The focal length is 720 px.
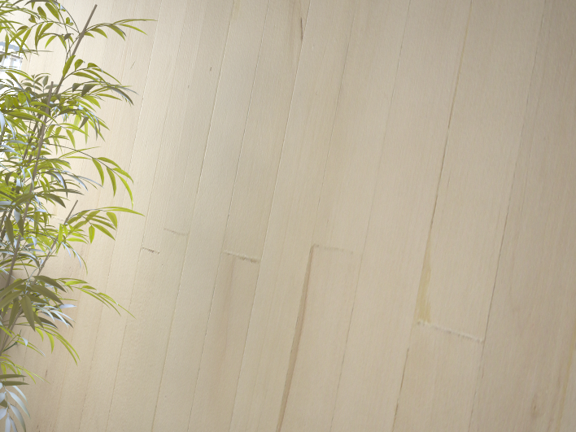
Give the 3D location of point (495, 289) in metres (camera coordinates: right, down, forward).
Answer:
(0.42, 0.15, 1.44)

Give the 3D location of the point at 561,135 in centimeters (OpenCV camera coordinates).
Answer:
(53, -16, 138)

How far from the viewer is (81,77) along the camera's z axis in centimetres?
299

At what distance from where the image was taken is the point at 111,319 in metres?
2.54

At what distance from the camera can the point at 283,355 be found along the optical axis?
6.15 feet

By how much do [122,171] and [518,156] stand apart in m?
1.02

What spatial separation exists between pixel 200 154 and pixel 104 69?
32.1 inches

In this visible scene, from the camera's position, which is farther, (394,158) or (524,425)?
(394,158)

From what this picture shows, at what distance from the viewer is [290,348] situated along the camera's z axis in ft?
6.09

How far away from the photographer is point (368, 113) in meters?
1.77

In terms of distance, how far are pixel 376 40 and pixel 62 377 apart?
5.81 feet

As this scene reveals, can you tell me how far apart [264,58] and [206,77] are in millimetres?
284

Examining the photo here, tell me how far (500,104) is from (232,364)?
103cm

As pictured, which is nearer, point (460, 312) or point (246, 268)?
point (460, 312)

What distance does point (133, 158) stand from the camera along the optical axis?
2585 millimetres

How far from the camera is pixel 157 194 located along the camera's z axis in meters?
2.44

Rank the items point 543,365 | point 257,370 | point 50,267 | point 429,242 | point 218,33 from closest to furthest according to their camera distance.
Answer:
1. point 543,365
2. point 429,242
3. point 257,370
4. point 218,33
5. point 50,267

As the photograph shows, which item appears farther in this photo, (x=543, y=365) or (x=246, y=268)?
(x=246, y=268)

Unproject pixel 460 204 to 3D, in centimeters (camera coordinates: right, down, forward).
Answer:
(37, -2, 153)

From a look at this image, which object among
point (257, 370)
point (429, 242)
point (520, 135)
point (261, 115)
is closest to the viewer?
point (520, 135)

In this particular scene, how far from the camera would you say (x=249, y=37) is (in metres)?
2.18

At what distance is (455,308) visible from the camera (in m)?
1.51

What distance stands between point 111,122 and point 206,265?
87cm
